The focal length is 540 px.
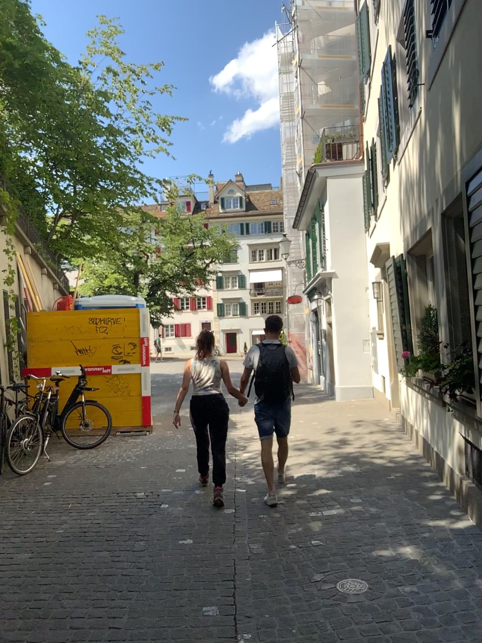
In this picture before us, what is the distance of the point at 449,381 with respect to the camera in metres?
4.12

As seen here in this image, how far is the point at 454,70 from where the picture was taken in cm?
378

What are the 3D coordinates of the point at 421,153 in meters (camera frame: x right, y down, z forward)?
(1.63, -1.51, 4.90)

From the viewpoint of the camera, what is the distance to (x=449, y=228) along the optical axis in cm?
428

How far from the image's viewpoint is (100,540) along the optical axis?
4094 mm

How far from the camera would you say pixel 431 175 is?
4.56 metres

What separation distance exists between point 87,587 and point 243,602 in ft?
3.21

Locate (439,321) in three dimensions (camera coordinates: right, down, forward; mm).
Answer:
(1759, 17, 4805)

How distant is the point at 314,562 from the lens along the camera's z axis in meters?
3.52

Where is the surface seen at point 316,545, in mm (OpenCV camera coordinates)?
(525, 1591, 3807)

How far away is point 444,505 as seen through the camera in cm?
434

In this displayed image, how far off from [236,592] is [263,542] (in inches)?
30.4

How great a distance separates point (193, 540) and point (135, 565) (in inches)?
21.8

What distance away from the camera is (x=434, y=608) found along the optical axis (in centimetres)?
283

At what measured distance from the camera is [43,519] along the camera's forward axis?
4590 mm
